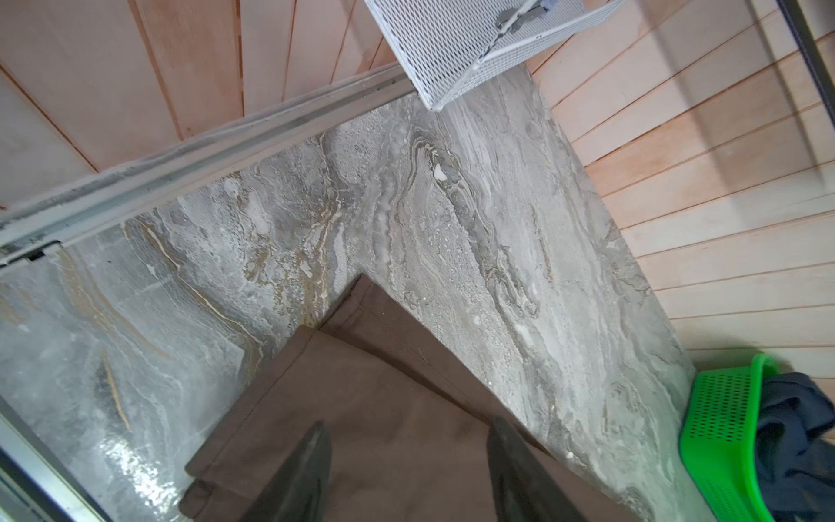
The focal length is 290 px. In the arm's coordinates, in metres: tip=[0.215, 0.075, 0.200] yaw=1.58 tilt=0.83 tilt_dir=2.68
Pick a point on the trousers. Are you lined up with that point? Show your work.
Trousers: pixel (361, 384)
Spot straight below the gripper: (309, 384)
Offset right in the picture ≈ 0.049 m
Offset up in the picture ≈ -0.002 m
Picture right, in the arm's axes = (cos(yaw), sin(yaw)) = (cos(1.58), sin(1.58)) = (-0.009, 1.000)
Picture up, in the arm's axes = (-sin(yaw), cos(yaw)) = (-1.000, -0.009)
Move = offset right · picture right + offset up · picture up = 0.049 · (-0.009, 1.000) + (-0.002) · (-1.000, -0.009) = (0.002, 0.049) m
Target = tip + move = (0.215, 0.075) + (0.002, 0.049) = (0.217, 0.124) m
Length of the move = √(0.002² + 0.049²) = 0.049 m
Lined up (within 0.02 m)? 0.049 ≥ 0.02, so no
